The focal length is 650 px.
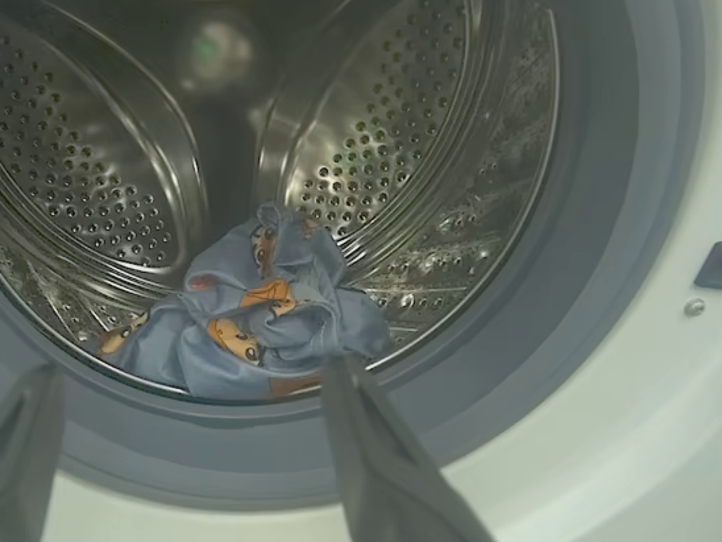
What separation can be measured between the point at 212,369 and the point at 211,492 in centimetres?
7.7

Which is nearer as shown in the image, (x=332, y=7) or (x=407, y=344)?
(x=407, y=344)

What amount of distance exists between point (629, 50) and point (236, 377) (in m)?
0.245

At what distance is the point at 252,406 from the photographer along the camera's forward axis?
0.365 meters

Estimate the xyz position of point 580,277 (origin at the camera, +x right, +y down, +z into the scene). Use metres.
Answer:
(0.091, 0.003, 0.301)

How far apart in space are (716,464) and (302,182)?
13.86 inches

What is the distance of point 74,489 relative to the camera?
0.939 ft

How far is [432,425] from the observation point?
0.326 metres

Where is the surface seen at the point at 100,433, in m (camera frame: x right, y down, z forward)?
(-0.120, 0.077, 0.283)

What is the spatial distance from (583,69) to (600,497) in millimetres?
214

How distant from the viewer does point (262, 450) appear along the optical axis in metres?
0.334

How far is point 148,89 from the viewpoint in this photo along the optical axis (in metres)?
0.487

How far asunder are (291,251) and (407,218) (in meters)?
0.218

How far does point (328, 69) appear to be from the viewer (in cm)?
52.9

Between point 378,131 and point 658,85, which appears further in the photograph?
point 378,131

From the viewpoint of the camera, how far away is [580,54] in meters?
0.274

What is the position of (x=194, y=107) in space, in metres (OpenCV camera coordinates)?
(-0.134, -0.134, 0.507)

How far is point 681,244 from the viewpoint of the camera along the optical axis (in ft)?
0.989

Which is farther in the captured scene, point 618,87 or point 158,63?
point 158,63

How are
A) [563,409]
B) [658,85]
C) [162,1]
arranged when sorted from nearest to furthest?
[658,85]
[563,409]
[162,1]

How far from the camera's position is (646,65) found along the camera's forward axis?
0.250m

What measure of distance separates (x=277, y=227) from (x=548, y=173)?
0.167 metres

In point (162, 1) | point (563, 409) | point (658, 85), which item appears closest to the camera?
point (658, 85)
